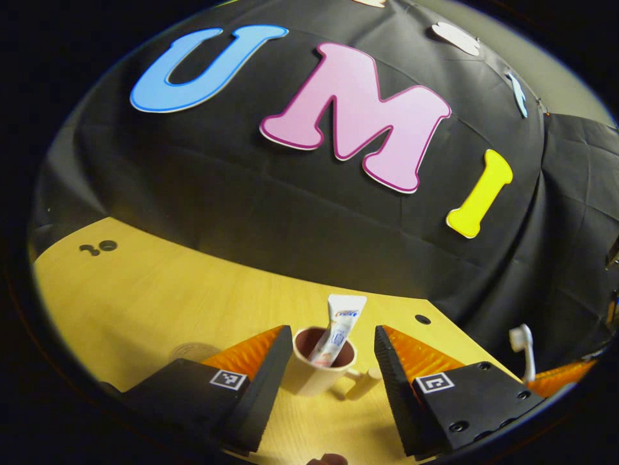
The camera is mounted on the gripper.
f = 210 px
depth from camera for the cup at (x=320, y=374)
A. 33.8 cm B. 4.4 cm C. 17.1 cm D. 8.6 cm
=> C
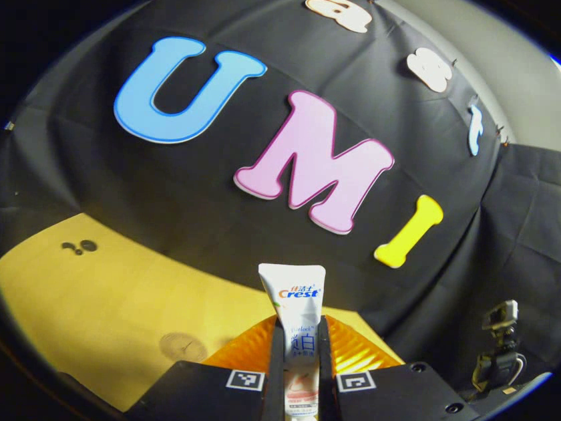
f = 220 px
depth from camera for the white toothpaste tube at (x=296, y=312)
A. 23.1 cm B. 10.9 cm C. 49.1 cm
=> B
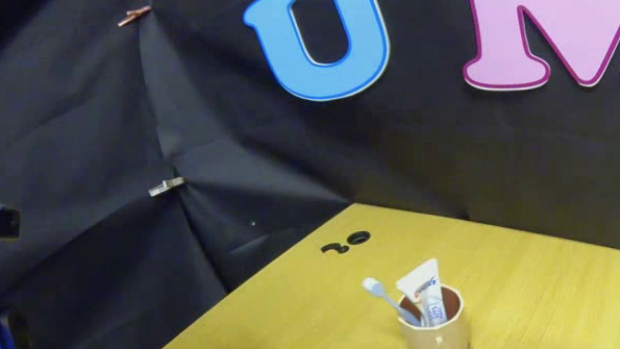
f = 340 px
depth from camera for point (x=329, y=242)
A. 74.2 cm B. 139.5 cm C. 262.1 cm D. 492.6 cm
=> A
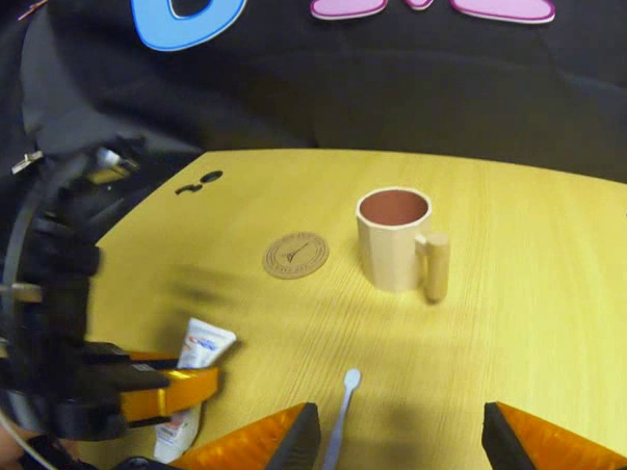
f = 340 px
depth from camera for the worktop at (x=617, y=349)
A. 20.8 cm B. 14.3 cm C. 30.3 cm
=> A
